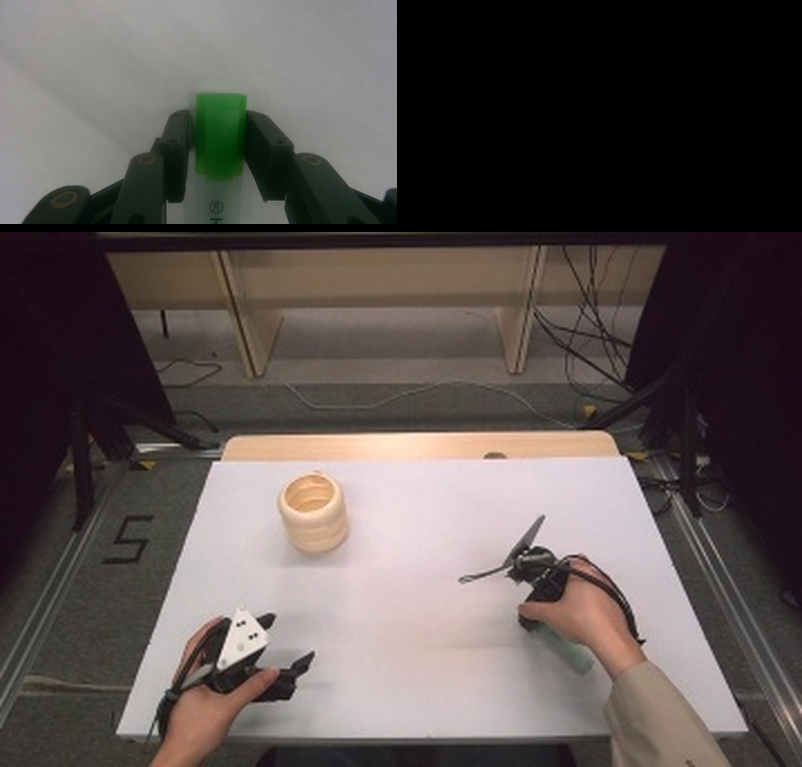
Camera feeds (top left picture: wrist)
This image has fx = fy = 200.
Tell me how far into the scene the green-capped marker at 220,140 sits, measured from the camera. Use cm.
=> 8 cm
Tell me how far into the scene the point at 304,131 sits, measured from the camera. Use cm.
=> 11 cm
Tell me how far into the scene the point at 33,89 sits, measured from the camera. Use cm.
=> 11 cm
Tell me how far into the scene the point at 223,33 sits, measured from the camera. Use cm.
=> 10 cm
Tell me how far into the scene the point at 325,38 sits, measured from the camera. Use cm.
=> 10 cm
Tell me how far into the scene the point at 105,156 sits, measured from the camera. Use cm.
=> 11 cm
